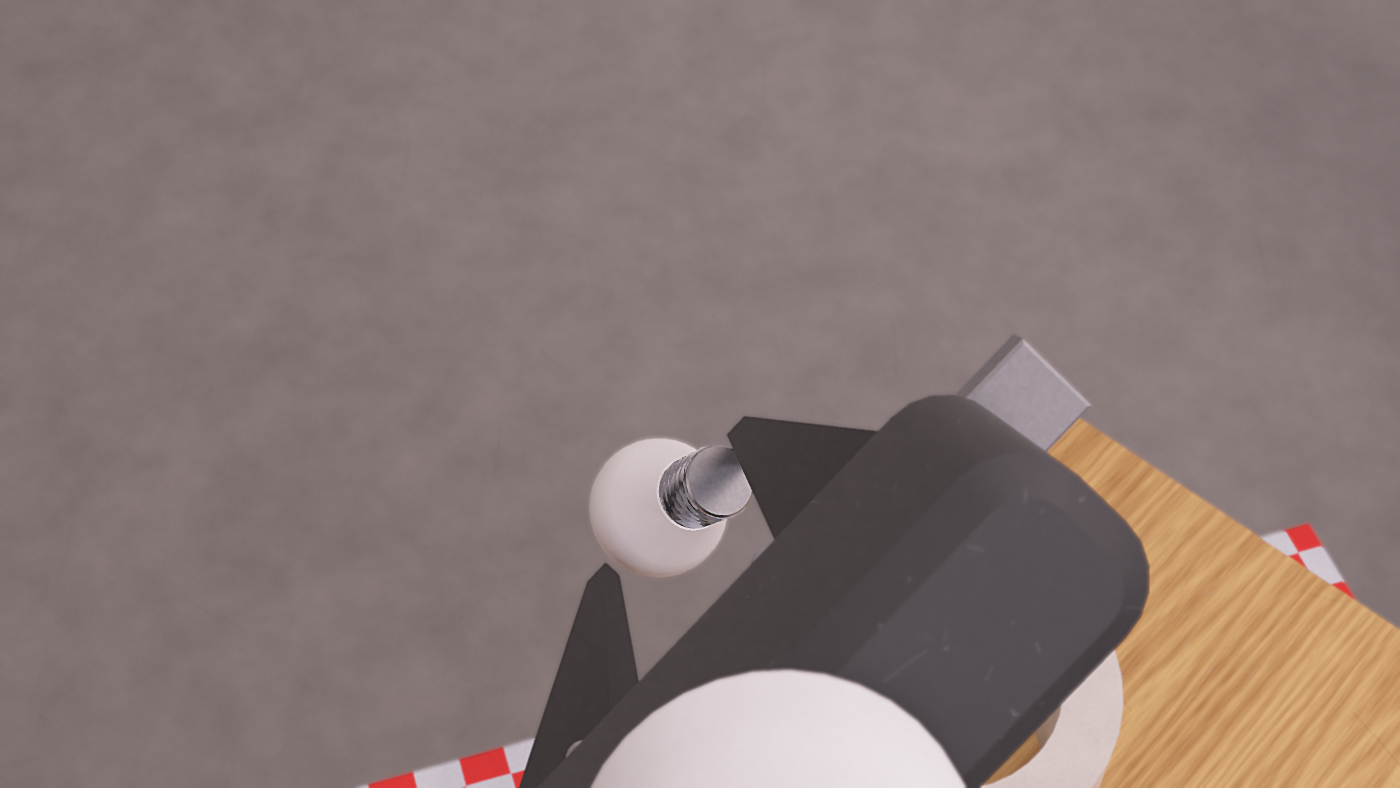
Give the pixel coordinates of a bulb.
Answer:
(665, 504)

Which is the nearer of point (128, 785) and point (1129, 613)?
point (1129, 613)

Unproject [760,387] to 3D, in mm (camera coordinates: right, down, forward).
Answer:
(51, -6, 1642)

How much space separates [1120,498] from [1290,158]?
1223 mm

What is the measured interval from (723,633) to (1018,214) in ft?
5.189

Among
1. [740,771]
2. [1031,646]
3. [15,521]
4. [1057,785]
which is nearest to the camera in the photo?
[740,771]

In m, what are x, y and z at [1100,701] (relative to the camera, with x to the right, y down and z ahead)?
(0.121, 0.093, 0.584)

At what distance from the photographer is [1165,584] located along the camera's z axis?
0.667 metres

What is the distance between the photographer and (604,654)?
307 millimetres

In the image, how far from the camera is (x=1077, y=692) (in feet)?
1.924

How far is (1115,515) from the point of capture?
0.198 metres

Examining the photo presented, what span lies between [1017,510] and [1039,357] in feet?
0.164

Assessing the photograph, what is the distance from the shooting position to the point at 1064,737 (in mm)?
577

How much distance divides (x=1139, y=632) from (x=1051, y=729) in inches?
2.67

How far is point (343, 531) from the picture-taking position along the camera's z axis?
1.550m

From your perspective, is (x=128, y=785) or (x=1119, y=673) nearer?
(x=1119, y=673)

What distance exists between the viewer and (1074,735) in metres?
0.577

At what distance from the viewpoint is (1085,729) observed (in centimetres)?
57.9
